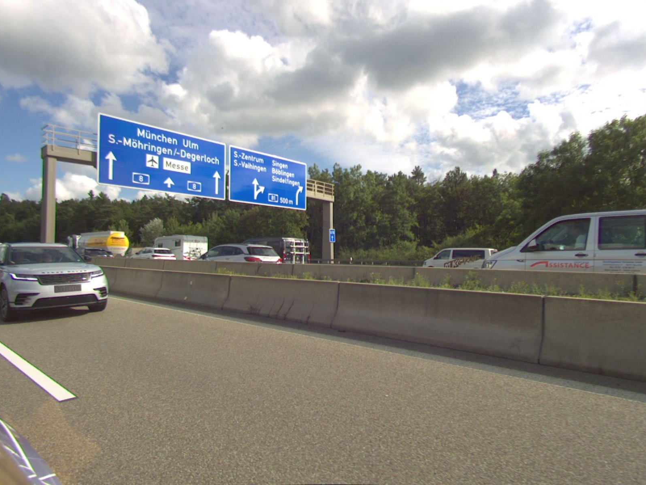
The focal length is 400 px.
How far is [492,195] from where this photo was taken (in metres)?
59.5

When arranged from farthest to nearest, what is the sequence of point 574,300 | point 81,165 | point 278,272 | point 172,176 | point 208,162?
1. point 208,162
2. point 172,176
3. point 81,165
4. point 278,272
5. point 574,300

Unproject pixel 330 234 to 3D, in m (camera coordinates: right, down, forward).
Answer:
(0.76, -0.79, 40.85)

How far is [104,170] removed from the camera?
2521cm

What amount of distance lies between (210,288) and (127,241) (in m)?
38.6

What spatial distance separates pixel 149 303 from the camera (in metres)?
11.4

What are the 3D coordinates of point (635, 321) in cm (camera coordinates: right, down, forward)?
(350, 86, 442)

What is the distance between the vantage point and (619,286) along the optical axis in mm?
5580

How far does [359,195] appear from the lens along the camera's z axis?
4712 centimetres

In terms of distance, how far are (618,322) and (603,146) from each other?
2940 cm

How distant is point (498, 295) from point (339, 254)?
38818 mm

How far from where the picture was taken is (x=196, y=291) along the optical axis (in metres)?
10.8

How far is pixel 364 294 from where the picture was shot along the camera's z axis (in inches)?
276

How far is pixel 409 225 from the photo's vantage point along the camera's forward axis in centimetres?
4715

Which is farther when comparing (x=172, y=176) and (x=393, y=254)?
(x=393, y=254)

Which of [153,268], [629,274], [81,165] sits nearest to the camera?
[629,274]

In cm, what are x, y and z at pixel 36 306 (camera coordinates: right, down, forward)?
(-760, 165, 1090)

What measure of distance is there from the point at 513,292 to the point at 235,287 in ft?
20.7

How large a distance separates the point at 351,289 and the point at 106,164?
2349 centimetres

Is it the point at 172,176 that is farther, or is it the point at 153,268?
the point at 172,176

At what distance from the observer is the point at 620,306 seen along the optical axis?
15.0 feet

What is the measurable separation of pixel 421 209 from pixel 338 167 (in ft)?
76.4
